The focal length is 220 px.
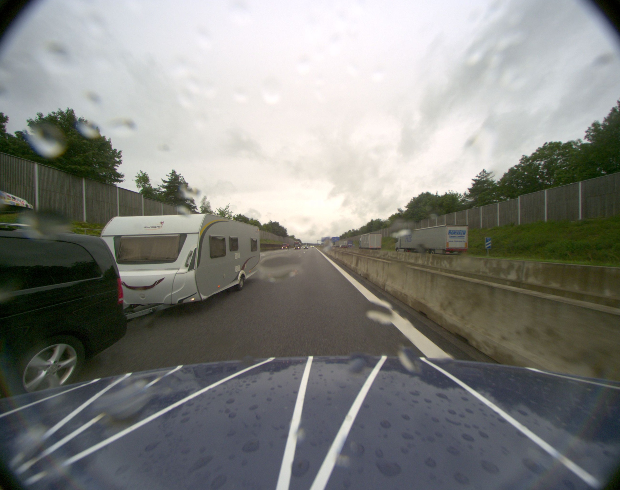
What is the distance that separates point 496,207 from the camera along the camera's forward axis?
132 ft

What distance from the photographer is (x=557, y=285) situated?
567 cm

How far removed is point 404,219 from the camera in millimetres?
79000

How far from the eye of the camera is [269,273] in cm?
1357

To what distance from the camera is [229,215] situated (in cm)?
6666

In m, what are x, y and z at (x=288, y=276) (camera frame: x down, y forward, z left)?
(1.55, 11.49, 1.19)

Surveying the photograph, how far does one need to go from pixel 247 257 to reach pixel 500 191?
52.0 meters

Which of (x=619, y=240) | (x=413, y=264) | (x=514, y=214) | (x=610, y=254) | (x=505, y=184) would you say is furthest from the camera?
(x=505, y=184)

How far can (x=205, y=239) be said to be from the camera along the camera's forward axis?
5.29 meters

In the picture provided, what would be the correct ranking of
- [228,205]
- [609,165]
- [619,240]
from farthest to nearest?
1. [228,205]
2. [609,165]
3. [619,240]

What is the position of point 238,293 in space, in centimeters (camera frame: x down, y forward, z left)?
(163, 768, 258)

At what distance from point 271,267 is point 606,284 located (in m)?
15.3

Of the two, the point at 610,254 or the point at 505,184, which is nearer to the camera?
the point at 610,254

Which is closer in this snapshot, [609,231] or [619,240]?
[619,240]

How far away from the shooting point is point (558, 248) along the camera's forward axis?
23630 mm

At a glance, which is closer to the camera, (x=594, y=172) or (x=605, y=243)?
(x=605, y=243)

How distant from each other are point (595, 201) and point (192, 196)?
62127 millimetres

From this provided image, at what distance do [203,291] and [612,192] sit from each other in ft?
138

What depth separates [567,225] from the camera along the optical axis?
89.9ft

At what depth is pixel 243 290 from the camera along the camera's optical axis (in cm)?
829

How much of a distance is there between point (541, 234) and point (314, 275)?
113ft

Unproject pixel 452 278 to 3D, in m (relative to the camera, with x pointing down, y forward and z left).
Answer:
(1.38, 9.76, -6.32)

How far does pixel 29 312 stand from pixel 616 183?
43.4m
